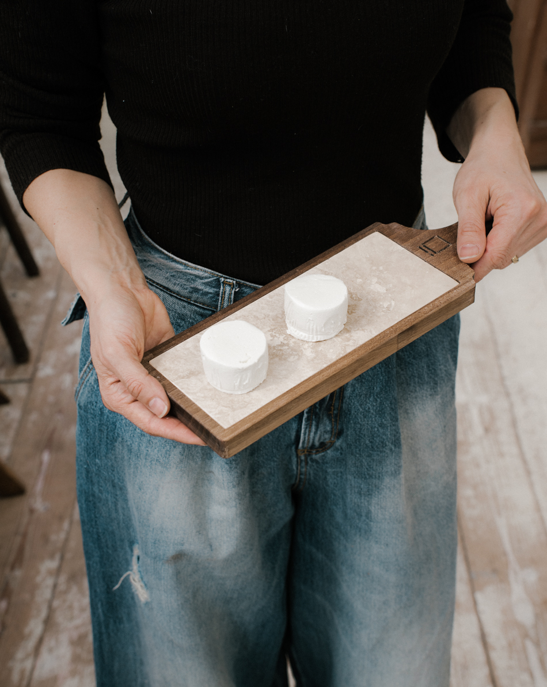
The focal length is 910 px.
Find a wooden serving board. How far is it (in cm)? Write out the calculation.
Location: (307, 369)
Edge pixels: (173, 413), (455, 254)
Size in pixels = sqrt((455 - 173)^2 + (413 - 254)^2) = 324 px
Actual size ≈ 30.8 cm
Depth = focal length * actual size / size in pixels = 910 * 30.8 / 324 = 86.5 cm
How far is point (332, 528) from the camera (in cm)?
106.7
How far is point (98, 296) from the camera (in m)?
0.879
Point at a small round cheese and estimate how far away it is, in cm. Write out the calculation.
Location: (234, 356)
Edge pixels: (224, 321), (244, 393)
Size in pixels = sqrt((244 - 224)^2 + (393 - 321)^2) = 75 px
Actual size ≈ 6.7 cm
Depth = focal length * actual size / size in pixels = 910 * 6.7 / 75 = 81.3 cm
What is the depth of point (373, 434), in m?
0.980
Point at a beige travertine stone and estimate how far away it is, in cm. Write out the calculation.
Location: (298, 360)
Edge pixels: (187, 395), (430, 265)
Size in pixels = sqrt((430 - 187)^2 + (395 - 265)^2) = 276 px
Actual size ≈ 26.5 cm
Depth = focal length * actual size / size in pixels = 910 * 26.5 / 276 = 87.4 cm
